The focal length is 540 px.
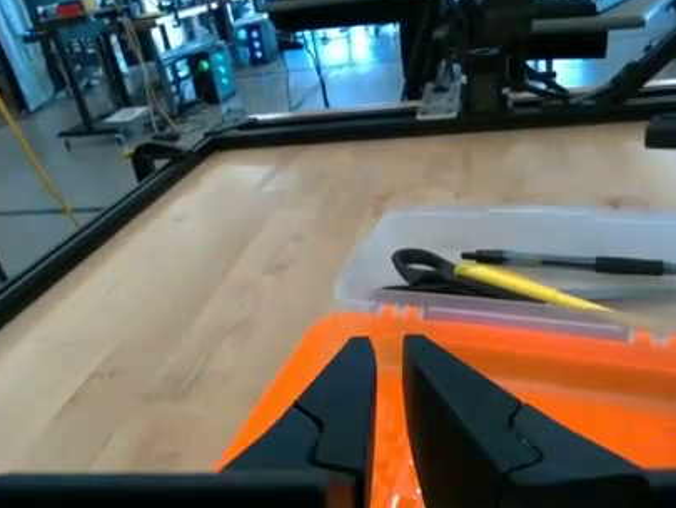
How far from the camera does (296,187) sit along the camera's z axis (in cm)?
57.9

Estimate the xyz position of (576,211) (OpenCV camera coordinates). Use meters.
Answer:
(0.169, -0.030, 0.385)

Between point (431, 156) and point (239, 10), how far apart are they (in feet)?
14.618

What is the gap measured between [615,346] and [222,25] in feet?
15.377

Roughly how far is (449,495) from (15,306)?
448 millimetres

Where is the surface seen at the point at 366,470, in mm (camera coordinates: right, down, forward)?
(3, 27, 67)

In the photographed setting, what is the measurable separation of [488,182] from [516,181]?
0.026m

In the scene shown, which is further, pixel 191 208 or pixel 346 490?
pixel 191 208

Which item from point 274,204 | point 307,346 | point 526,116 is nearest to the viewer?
point 307,346

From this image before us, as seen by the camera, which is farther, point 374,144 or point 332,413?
point 374,144

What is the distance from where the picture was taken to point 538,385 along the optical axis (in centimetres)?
27.5

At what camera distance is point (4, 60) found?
4091 mm

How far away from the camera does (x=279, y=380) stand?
0.932ft

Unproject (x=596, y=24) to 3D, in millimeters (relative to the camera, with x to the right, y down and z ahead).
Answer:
(394, -350, 823)

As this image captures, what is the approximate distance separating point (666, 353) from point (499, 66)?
467 millimetres

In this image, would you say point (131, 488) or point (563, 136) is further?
point (563, 136)

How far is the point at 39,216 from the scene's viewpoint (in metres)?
2.919

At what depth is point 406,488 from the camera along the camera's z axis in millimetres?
237

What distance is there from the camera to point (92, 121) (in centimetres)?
392.9

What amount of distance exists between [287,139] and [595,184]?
0.391m

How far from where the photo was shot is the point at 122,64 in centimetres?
388.4

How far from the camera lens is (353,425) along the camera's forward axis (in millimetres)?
68

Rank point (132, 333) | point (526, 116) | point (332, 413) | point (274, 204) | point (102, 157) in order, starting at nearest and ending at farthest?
point (332, 413) < point (132, 333) < point (274, 204) < point (526, 116) < point (102, 157)
